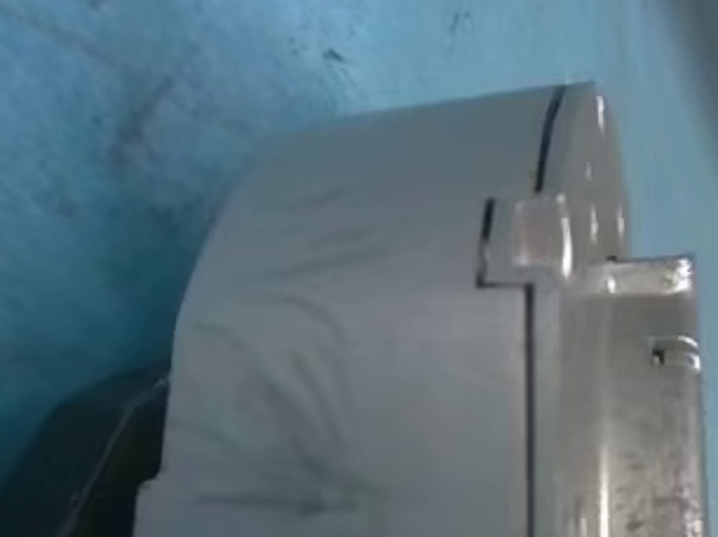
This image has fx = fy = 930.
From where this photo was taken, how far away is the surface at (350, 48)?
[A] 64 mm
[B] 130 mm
B
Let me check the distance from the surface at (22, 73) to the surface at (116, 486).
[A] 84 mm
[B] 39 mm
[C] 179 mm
B
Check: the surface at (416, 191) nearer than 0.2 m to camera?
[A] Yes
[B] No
A
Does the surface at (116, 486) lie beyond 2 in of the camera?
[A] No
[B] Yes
B
